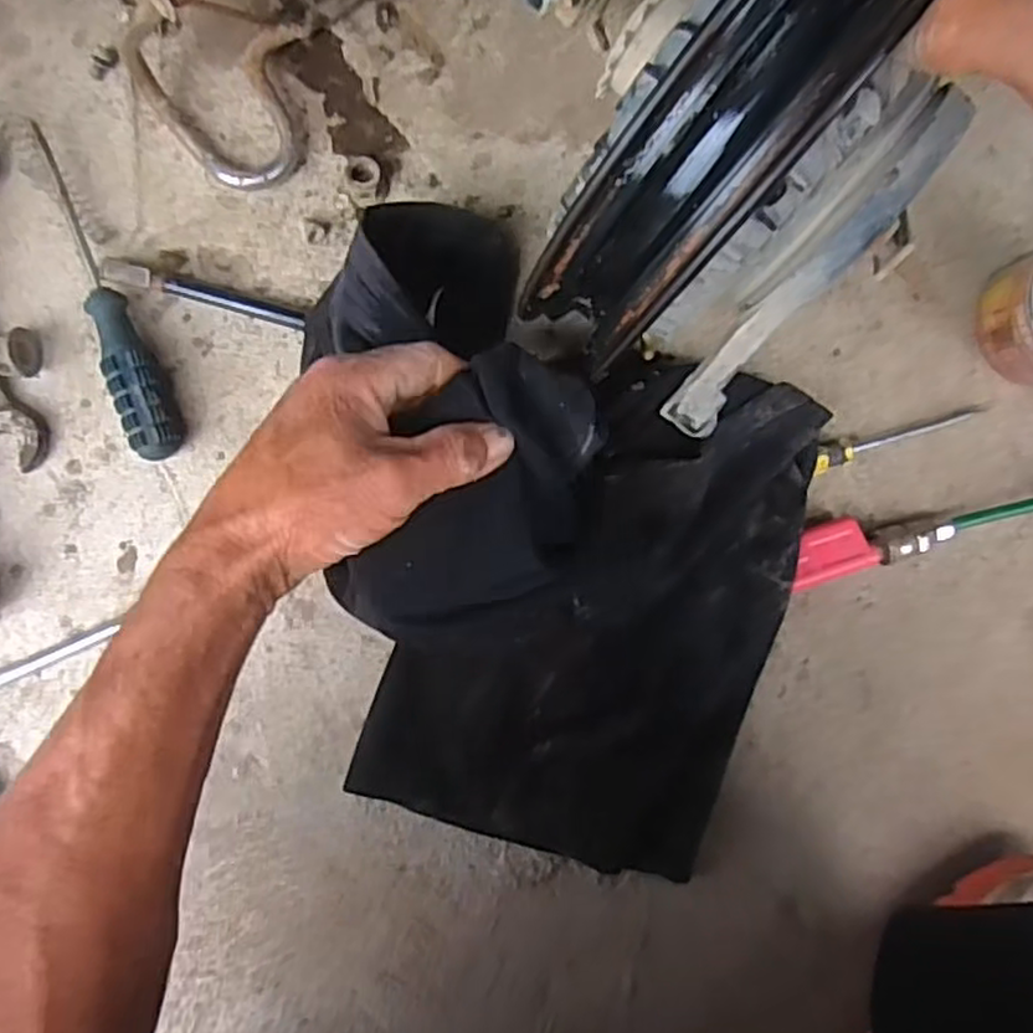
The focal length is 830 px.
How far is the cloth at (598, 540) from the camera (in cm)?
43.1
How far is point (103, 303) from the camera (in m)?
0.45
